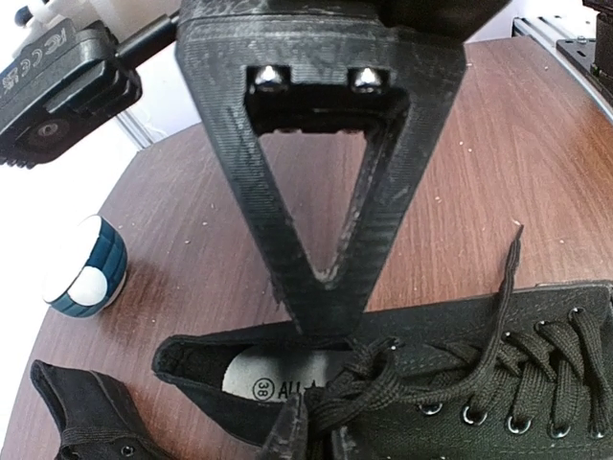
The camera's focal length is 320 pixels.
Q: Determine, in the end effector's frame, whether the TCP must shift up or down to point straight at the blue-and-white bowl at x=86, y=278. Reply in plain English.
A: Go down.
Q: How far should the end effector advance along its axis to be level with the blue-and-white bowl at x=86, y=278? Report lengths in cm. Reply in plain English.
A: Around 14.4 cm forward.
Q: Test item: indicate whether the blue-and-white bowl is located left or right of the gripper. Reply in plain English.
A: The answer is left.
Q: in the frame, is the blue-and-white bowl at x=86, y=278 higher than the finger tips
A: Yes.
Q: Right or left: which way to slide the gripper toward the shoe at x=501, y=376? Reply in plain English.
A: Should be right.
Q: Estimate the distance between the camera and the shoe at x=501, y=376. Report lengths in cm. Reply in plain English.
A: Its depth is about 9.4 cm.
